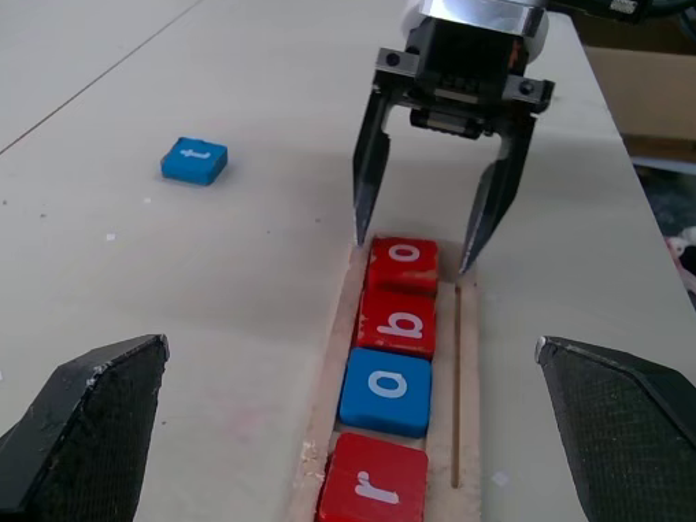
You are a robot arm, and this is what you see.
object width the blue block at x=388, y=388:
3 centimeters
estimated depth of the blue block at x=388, y=388:
20 centimeters
